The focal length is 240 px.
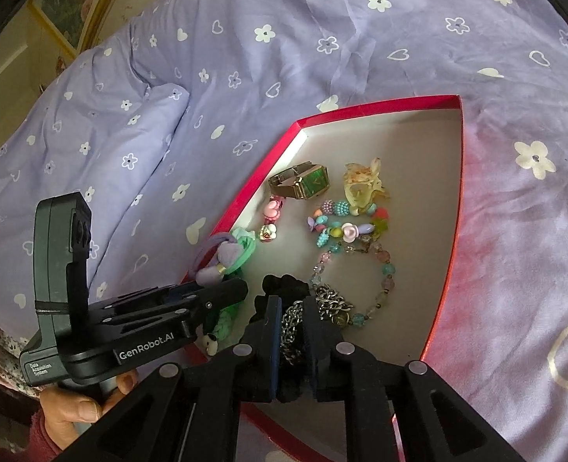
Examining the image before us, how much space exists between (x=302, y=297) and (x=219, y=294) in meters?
0.061

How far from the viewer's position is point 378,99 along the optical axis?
25.5 centimetres

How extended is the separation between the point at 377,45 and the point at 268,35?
22.2cm

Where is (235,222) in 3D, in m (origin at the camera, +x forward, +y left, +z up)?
(0.251, 0.051, 0.009)

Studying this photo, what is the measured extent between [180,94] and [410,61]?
0.619 metres

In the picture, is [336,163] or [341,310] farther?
[336,163]

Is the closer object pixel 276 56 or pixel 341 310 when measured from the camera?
pixel 341 310

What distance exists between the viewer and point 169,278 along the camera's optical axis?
0.871 feet

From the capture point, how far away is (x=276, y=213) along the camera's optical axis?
0.748ft

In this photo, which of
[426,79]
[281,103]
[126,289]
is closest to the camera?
[426,79]

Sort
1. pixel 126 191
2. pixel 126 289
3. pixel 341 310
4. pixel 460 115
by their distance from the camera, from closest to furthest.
pixel 341 310
pixel 460 115
pixel 126 289
pixel 126 191

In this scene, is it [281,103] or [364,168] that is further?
[281,103]

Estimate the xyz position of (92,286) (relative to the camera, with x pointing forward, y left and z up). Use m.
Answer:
(0.427, 0.459, -0.125)

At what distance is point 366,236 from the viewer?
156 millimetres

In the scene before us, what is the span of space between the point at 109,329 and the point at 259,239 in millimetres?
156

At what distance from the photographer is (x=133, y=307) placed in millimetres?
159

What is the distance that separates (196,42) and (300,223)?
58.5 cm

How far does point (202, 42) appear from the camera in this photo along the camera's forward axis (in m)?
0.441

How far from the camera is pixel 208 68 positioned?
19.69 inches

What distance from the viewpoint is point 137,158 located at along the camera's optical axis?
1.731 feet

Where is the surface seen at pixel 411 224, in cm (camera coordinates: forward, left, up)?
(14.5, -8.5, 0.5)

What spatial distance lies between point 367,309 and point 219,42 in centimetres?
61.2

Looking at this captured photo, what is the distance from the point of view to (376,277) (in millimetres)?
137
